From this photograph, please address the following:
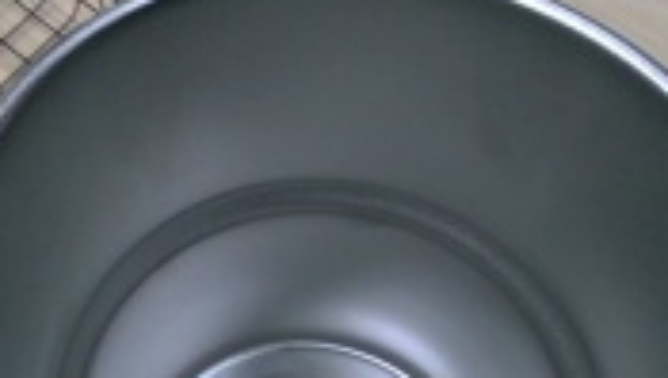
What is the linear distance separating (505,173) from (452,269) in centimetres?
1.8

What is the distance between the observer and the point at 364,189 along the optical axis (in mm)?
108

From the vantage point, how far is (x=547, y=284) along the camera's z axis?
0.101m

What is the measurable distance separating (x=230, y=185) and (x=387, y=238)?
0.023 meters

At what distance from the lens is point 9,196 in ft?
0.253

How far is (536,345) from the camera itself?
10.4 centimetres

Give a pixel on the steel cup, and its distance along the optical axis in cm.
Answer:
(360, 364), 12.5 cm

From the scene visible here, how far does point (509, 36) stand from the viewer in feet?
0.297

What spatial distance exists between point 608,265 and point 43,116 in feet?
0.203

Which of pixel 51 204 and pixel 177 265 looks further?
pixel 177 265

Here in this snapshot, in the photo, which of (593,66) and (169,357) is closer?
(593,66)

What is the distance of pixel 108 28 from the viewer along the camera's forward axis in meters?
0.081

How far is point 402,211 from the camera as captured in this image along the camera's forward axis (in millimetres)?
110

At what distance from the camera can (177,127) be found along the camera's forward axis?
9.4 centimetres

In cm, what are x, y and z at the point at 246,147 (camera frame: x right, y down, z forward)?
(-1.1, -0.5, 10.0)

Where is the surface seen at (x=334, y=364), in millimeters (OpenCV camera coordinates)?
(0, 27, 126)
